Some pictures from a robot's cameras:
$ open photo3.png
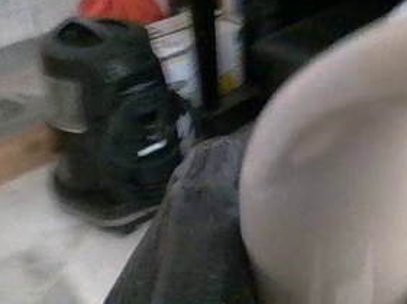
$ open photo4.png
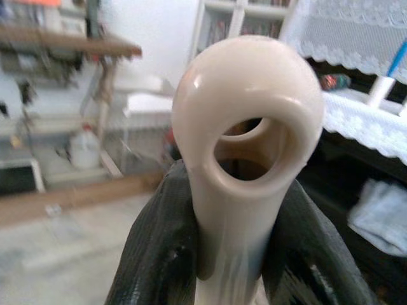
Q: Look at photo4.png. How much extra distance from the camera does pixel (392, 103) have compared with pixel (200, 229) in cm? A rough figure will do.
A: It's 81 cm farther away.
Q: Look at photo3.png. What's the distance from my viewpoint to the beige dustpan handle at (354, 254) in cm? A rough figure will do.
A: It's about 6 cm away.
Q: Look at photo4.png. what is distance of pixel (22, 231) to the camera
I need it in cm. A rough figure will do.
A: 95 cm, roughly.
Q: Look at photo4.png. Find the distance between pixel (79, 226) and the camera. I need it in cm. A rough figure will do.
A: Its depth is about 102 cm.
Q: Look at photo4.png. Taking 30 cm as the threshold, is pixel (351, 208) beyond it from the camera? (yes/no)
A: Yes
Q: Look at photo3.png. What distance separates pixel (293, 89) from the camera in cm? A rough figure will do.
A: Its depth is about 6 cm.
